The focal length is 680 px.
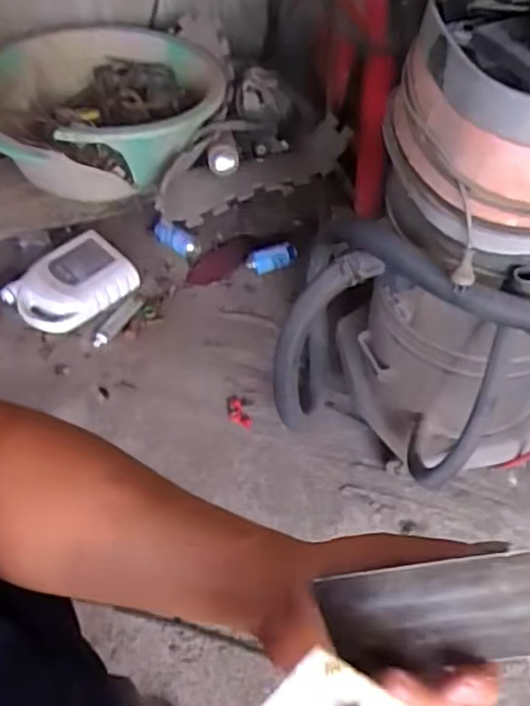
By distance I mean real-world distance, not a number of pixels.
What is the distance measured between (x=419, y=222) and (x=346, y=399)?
68.7cm

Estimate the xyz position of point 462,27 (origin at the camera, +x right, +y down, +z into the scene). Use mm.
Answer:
(285, -465, 992)

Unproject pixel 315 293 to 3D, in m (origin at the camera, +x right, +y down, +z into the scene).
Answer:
(0.091, -0.103, 1.195)

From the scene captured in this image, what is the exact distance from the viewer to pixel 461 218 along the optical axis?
97.2 centimetres

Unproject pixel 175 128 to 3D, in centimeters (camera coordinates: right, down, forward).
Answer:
(-18.2, -46.1, 144.6)

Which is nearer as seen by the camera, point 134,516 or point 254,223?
point 134,516

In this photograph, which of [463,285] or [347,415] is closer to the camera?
[463,285]

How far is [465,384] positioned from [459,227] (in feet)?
1.364

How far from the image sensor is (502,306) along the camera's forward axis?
1.005 m

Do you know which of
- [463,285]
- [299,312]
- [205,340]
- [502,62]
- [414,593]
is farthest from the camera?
[205,340]

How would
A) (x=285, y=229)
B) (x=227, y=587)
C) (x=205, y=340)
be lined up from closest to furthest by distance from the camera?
1. (x=227, y=587)
2. (x=205, y=340)
3. (x=285, y=229)

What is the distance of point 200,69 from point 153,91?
0.126 metres

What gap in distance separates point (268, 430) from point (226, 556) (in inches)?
51.74

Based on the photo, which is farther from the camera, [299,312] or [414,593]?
[299,312]

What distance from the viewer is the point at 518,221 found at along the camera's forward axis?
954 millimetres

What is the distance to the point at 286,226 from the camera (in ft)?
6.836

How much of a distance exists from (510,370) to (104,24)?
4.267ft

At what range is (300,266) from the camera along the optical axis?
189.0 cm

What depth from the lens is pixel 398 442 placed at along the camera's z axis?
4.726 ft

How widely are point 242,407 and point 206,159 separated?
0.584 metres

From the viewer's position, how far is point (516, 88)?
0.856 meters

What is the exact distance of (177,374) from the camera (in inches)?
69.09

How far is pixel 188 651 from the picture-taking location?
1336 mm
